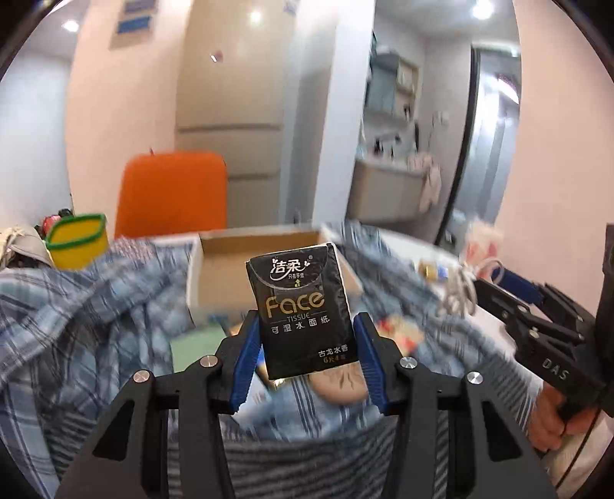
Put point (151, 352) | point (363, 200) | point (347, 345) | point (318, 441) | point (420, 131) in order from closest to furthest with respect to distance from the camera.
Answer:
point (347, 345) < point (318, 441) < point (151, 352) < point (363, 200) < point (420, 131)

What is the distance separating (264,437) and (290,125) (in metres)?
1.711

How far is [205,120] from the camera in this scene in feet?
2.749

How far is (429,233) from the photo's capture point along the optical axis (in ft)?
6.407

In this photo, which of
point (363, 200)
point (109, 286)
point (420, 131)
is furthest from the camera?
point (420, 131)

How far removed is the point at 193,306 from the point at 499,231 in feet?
1.901

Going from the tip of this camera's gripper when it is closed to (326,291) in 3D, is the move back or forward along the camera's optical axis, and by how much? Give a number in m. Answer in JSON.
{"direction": "back", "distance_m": 0.019}

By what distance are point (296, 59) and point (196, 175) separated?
1.389 meters

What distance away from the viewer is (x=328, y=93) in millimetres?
1051

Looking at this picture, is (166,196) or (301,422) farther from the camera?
(166,196)

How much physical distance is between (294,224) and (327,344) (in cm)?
161.4

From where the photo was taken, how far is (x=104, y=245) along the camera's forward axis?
1.059 feet

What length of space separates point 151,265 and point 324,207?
1.170 metres

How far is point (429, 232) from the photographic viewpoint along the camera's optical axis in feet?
6.399

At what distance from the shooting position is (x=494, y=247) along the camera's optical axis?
0.378 meters

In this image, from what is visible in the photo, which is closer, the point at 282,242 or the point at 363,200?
the point at 282,242

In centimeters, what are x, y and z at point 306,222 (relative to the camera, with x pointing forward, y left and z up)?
(150.9, -0.1, 21.8)

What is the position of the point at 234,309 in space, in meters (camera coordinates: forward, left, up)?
(0.274, 0.087, -0.065)

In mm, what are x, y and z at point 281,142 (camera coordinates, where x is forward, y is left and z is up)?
(1036, 115, 547)

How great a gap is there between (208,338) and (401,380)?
247 mm

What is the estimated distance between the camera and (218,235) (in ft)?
1.342

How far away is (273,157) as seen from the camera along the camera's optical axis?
1.064 meters

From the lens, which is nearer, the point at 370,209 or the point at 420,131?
the point at 370,209

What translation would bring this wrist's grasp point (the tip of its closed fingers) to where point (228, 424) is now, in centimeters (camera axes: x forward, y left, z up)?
(4.2, 7.3, -12.4)

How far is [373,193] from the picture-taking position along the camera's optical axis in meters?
1.504

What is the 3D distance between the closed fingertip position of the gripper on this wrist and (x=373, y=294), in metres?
0.267

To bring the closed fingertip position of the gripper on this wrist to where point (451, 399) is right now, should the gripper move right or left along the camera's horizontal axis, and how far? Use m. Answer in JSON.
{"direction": "right", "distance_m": 0.050}
